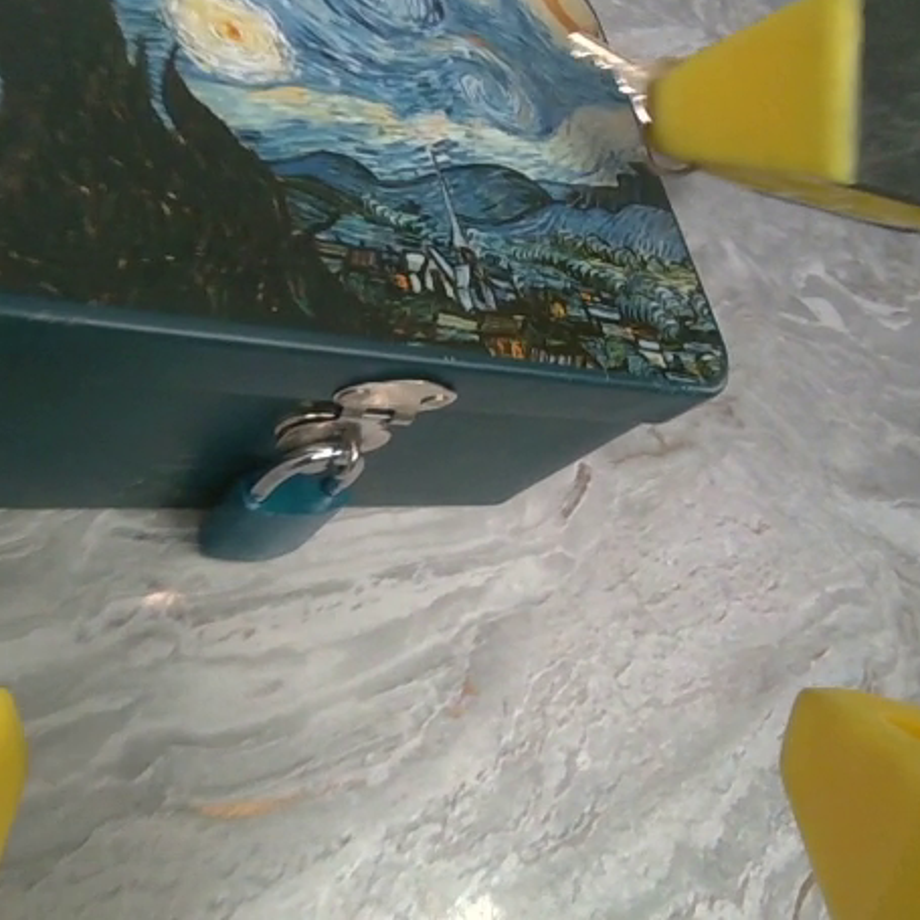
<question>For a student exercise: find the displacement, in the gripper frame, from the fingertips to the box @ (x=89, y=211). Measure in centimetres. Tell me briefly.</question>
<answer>4.1cm left, 5.3cm up and 3.7cm forward, gripper frame.</answer>
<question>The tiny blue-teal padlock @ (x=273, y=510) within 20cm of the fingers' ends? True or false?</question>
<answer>True</answer>
